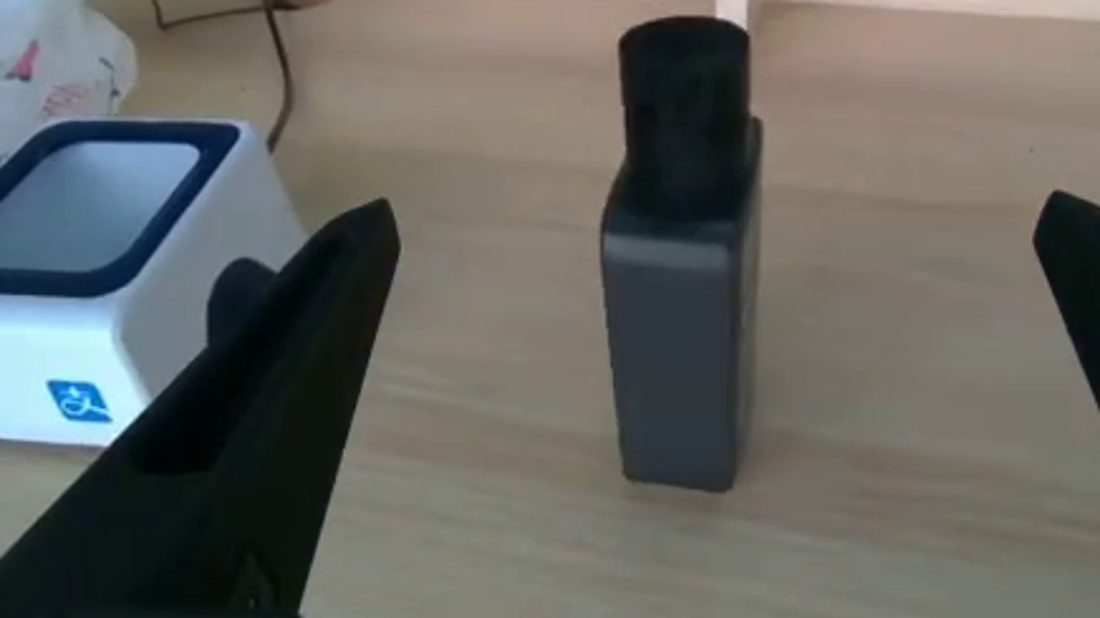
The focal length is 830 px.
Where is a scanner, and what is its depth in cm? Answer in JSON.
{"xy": [51, 268], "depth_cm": 26.5}
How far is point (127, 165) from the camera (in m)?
0.303
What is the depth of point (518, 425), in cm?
28.4
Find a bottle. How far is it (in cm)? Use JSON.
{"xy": [679, 321], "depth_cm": 21.2}
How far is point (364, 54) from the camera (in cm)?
52.6
